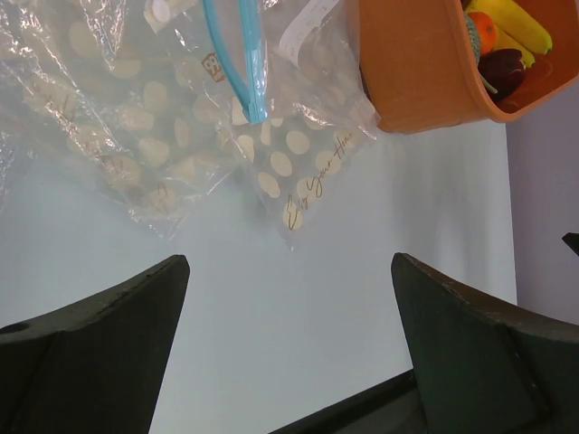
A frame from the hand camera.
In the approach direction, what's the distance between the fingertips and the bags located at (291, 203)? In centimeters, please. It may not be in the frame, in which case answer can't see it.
18.4
